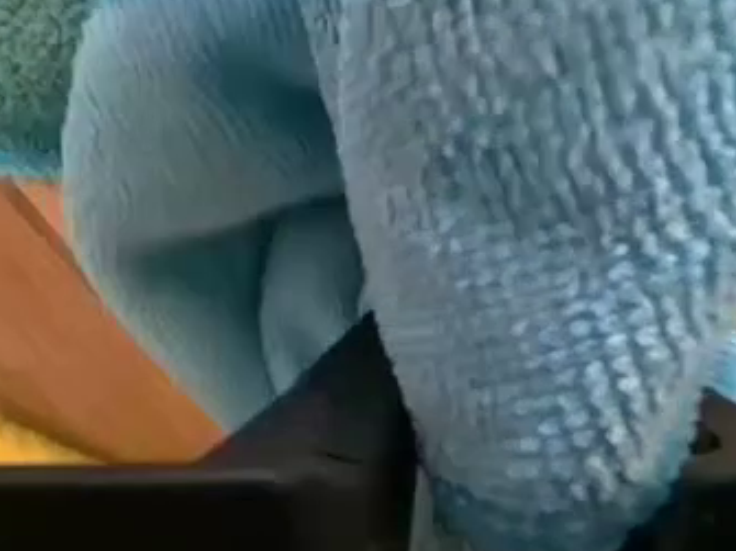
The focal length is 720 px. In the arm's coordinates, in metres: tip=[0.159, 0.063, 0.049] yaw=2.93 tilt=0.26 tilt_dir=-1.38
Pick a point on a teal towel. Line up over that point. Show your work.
Teal towel: pixel (596, 174)
Going straight down, the gripper lands at: (478, 316)
Offset right in the picture ≈ 0.010 m
Offset up in the picture ≈ 0.026 m
Picture right, in the arm's axes = (cos(yaw), sin(yaw)) = (cos(2.93), sin(2.93)) = (-0.978, 0.210)
Picture up, in the arm's axes = (-sin(yaw), cos(yaw)) = (-0.210, -0.978)
Move = offset right × picture right + offset up × picture up = 0.010 × (-0.978, 0.210) + 0.026 × (-0.210, -0.978) = (-0.015, -0.023) m
Target = tip + move = (0.159, 0.063) + (-0.015, -0.023) = (0.144, 0.040) m
Length of the move = √((-0.015)² + (-0.023)²) = 0.027 m
Lined up before the move (within 0.02 m)? 0.027 ≥ 0.02, so no
